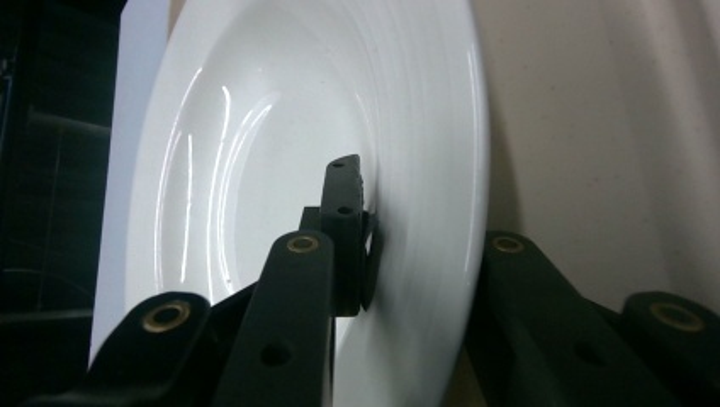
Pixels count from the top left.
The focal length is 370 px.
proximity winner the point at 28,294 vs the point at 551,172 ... the point at 551,172
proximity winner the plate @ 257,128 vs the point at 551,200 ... the point at 551,200
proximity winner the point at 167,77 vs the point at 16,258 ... the point at 167,77
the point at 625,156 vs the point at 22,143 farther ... the point at 22,143
